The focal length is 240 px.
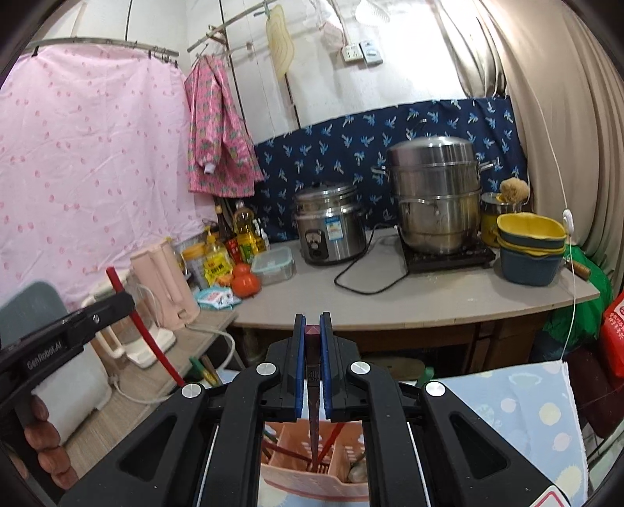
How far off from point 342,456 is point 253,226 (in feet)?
2.904

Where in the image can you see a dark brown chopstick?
(312, 370)

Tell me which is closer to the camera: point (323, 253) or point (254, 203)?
point (323, 253)

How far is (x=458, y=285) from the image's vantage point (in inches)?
21.54

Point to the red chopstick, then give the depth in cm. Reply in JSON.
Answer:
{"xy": [144, 331], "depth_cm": 14.9}

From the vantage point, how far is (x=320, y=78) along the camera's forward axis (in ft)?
2.896

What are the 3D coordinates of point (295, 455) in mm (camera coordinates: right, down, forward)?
(-21, 218, 208)

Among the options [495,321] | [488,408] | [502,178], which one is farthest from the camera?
[502,178]

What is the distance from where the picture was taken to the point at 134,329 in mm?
467

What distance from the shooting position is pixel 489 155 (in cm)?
68.5

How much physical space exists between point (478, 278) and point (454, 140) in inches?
14.59

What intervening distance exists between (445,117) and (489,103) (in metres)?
0.224

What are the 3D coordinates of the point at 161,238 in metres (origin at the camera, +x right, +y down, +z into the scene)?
(-0.603, -0.095, 0.822)

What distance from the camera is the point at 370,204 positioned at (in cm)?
100.5

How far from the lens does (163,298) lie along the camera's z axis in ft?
1.834

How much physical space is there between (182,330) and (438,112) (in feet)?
3.827

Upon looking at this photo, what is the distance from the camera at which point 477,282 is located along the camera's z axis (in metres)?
0.534

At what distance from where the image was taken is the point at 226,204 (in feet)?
3.470

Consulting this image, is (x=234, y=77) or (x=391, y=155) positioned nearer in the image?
(x=391, y=155)
